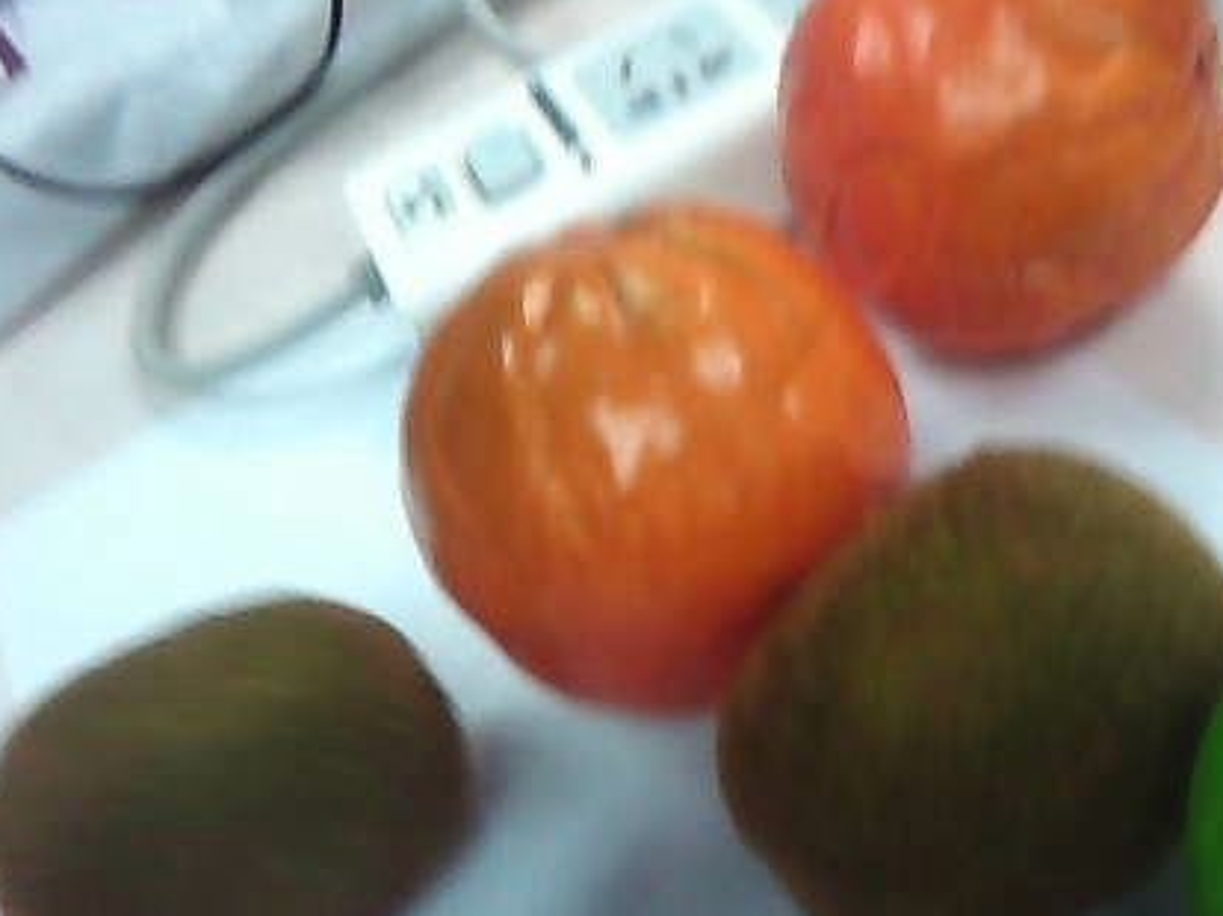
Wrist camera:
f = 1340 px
<question>Which direction, right or left, would a camera pan that heads away from the kiwi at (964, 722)?</question>
<answer>Left.</answer>
<question>Someone faces the lens and wants the kiwi. Starting from the white power strip, which way should they reach, their right or left?</question>
<answer>Left.</answer>
<question>If the kiwi were picked up and set down right beside the white power strip, would it have moved mostly toward the camera or away from the camera?</question>
<answer>Away from the camera.</answer>
<question>Consider two claims. First: the white power strip is farther from the lens than the kiwi. Second: the kiwi is farther from the lens than the white power strip. Which one is correct, the first claim or the second claim?</question>
<answer>The first claim.</answer>
